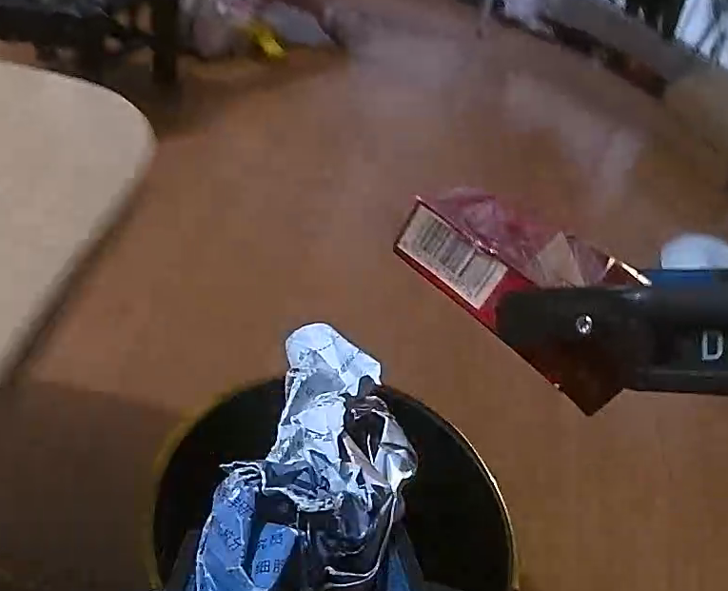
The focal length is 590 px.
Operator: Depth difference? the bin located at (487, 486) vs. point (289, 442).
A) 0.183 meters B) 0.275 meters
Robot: B) 0.275 meters
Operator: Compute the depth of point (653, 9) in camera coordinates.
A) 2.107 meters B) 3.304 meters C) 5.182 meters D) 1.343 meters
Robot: A) 2.107 meters
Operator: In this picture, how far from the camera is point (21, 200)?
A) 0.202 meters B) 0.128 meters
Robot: A) 0.202 meters
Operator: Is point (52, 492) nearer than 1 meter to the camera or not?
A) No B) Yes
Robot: B) Yes
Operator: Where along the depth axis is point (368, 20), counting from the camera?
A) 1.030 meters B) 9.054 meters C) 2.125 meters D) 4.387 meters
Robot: C) 2.125 meters
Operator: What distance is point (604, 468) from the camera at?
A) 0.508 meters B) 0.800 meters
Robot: B) 0.800 meters
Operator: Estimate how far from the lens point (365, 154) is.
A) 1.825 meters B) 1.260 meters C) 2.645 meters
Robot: B) 1.260 meters
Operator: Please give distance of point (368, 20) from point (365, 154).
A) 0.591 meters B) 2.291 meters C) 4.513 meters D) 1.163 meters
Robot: D) 1.163 meters
